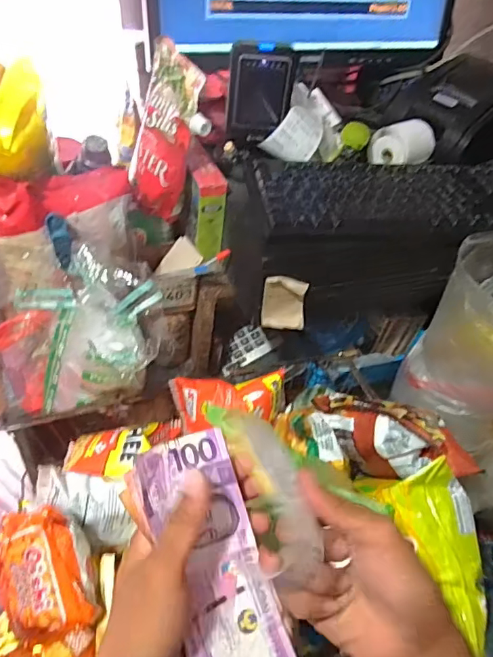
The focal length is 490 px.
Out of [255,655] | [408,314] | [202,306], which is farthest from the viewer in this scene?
[408,314]

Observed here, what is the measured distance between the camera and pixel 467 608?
40.4 centimetres

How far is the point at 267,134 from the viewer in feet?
1.910

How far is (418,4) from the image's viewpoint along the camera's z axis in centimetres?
68.4

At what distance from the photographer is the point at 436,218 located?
55.8 cm

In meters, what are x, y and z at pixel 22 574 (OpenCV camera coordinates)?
(-0.188, 0.206, 0.398)

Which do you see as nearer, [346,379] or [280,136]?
[280,136]

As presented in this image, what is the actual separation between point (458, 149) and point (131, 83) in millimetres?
1121

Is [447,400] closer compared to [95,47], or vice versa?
[447,400]

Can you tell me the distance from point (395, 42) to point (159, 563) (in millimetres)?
732

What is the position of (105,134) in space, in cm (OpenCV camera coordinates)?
(-42.6, -58.4, 149.4)

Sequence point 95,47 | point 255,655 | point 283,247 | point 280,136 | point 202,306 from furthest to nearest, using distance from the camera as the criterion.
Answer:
1. point 95,47
2. point 202,306
3. point 280,136
4. point 283,247
5. point 255,655

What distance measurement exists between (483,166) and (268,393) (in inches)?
15.92

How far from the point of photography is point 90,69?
54.43 inches

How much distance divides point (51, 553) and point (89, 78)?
1.359 meters

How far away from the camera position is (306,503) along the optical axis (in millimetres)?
300

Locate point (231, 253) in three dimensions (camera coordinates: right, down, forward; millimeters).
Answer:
(-19, -89, 588)

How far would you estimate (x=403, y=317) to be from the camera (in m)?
0.720

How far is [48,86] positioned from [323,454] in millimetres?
1300

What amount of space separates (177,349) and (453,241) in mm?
378

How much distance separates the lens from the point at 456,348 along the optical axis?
54.4cm

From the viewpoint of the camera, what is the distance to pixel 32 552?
1.306 feet

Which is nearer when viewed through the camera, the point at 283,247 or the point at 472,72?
the point at 283,247
